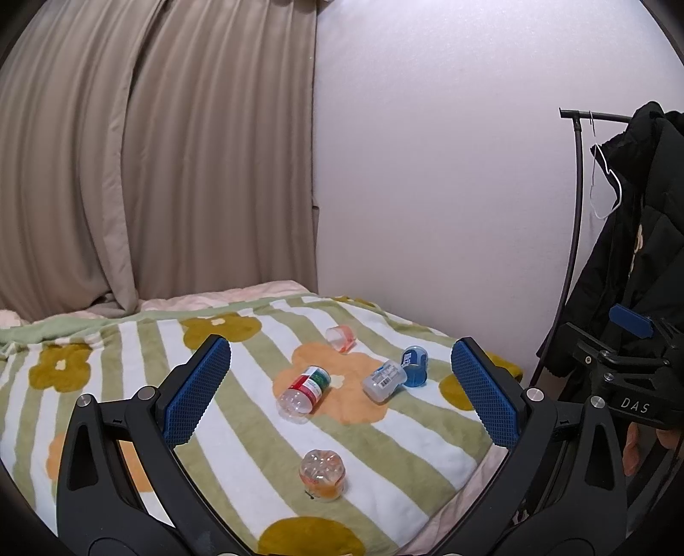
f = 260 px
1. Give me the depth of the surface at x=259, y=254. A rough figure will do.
Roughly 1284 mm.
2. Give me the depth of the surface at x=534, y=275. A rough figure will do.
Roughly 589 mm.
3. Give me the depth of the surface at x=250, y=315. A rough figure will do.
Roughly 798 mm.
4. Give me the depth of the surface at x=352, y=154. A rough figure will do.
Roughly 1029 mm.
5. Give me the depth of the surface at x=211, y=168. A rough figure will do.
Roughly 1000 mm.
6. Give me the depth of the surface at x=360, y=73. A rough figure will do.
Roughly 872 mm.
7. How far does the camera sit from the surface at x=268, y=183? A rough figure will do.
Roughly 1177 mm.
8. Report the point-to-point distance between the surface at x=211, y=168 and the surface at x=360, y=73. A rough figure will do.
Roughly 757 mm.
